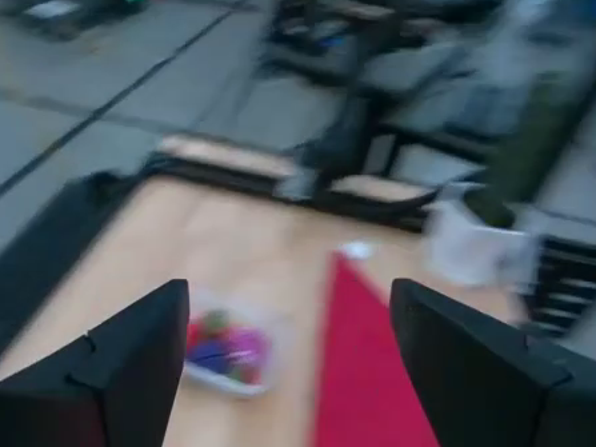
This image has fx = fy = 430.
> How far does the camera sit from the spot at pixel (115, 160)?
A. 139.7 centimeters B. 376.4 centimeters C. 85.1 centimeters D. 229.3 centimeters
D.
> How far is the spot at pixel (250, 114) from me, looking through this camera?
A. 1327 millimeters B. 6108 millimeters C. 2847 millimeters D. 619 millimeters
C.
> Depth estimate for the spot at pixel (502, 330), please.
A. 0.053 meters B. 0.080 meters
B.
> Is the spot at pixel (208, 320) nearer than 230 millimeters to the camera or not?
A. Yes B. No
B.
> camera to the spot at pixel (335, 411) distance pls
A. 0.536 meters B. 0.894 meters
A.
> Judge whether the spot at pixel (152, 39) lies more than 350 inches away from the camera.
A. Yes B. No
B.
